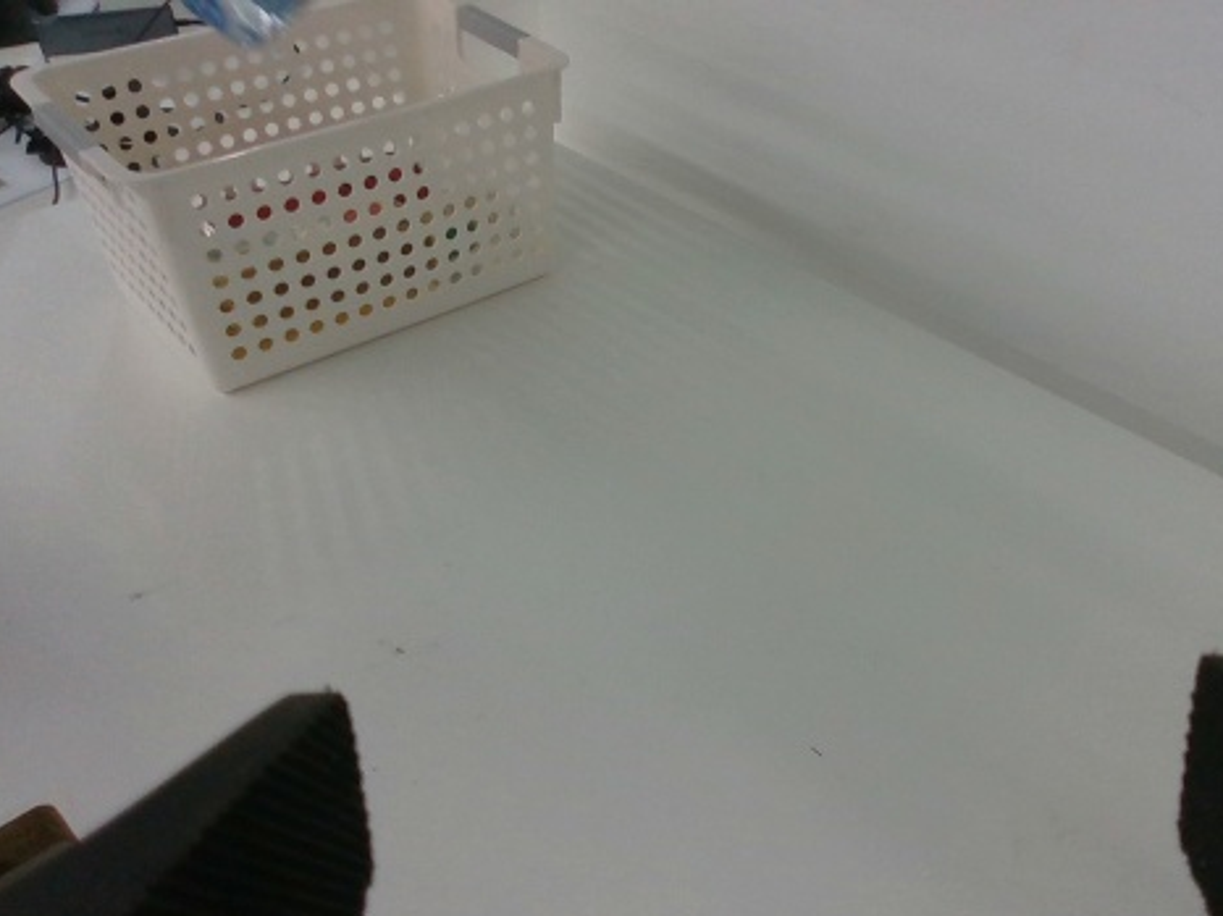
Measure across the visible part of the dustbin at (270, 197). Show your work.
Actual size ≈ 26.4 cm
Edges: (100, 235), (554, 136)
Apparent size = √((554 − 100)² + (235 − 136)²) = 465 px
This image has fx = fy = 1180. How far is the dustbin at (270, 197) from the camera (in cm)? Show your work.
Distance = focal length × actual size / apparent size = 1180 × 26.4 / 465 = 67.0 cm
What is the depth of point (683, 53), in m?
0.875
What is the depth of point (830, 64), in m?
0.782
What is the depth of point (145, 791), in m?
0.467
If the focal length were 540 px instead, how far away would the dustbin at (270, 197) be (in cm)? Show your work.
Distance = focal length × actual size / apparent size = 540 × 26.4 / 465 = 30.7 cm
